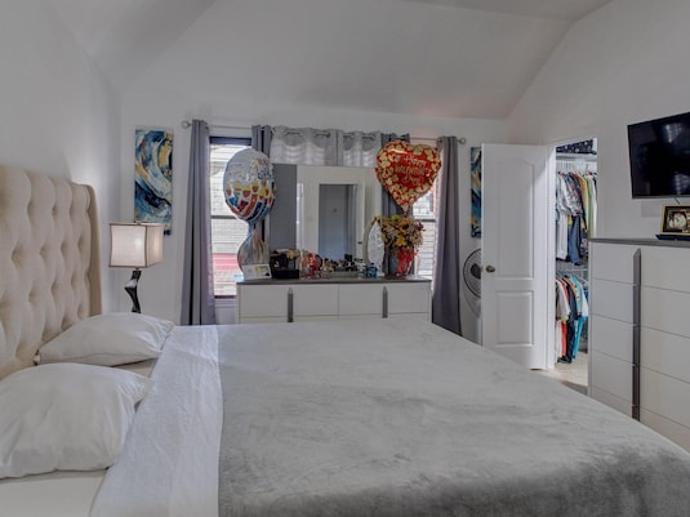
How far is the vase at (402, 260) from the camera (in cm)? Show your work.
Edges: (385, 261), (414, 261)
Physical size ≈ 25.9 cm
Size in pixels = 414 − 385 = 29 px
Focal length ≈ 550 px
Distance = focal length × physical size ÷ size in pixels = 550 × 25.9 ÷ 29 = 491.2 cm
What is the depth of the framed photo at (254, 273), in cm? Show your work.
Edges: (241, 273), (270, 270)
Physical size ≈ 23.2 cm
Size in pixels = √((270 − 241)² + (273 − 270)²) = 29 px
Distance = focal length × physical size ÷ size in pixels = 550 × 23.2 ÷ 29 = 440.0 cm
